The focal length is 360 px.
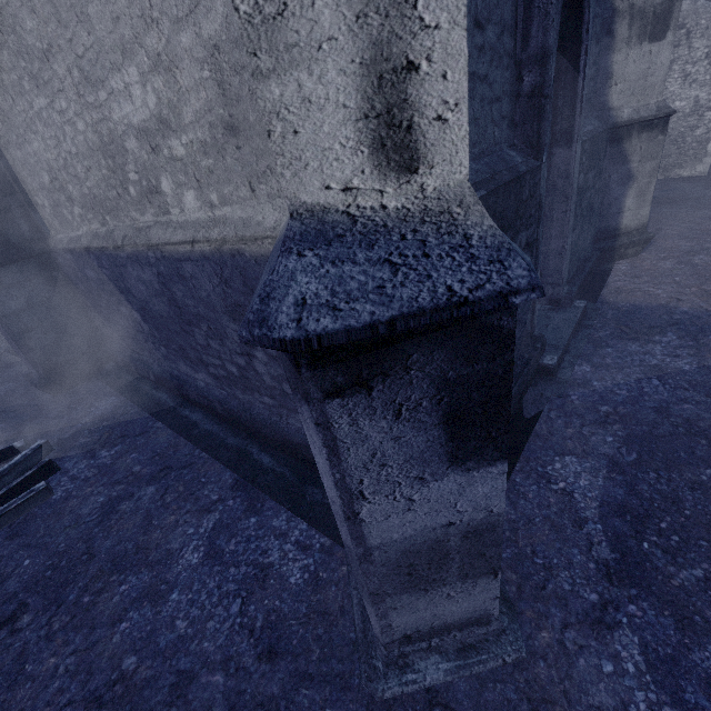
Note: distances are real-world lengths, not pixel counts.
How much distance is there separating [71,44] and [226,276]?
7.30ft

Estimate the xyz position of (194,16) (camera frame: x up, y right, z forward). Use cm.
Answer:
(186, -88, 195)

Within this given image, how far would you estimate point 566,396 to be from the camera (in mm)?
4020

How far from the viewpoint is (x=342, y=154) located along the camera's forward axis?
857 mm

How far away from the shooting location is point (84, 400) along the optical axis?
6113mm

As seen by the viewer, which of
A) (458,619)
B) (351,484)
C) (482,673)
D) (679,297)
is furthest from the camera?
(679,297)

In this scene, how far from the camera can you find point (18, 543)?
368cm

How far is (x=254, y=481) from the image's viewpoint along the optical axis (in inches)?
148

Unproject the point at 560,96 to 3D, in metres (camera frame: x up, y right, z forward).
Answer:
(3.07, 2.43, 4.21)

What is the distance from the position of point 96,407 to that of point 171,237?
13.7 feet

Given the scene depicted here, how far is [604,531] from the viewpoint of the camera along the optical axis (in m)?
2.70

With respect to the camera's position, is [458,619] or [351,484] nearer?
[351,484]

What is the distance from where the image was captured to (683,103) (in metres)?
10.9

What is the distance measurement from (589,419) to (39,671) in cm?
512

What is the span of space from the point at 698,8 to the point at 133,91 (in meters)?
15.4

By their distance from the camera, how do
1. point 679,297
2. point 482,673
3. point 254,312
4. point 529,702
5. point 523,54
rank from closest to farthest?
point 254,312
point 529,702
point 482,673
point 523,54
point 679,297

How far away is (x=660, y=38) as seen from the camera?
5477 millimetres

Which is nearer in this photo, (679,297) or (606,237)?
(679,297)

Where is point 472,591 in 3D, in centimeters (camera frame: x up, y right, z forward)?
(-114, 56, 171)

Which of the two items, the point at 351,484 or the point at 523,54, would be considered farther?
the point at 523,54

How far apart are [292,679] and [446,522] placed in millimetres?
1841

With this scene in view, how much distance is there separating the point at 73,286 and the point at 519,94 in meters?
7.23

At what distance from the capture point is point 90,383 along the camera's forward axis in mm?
6641
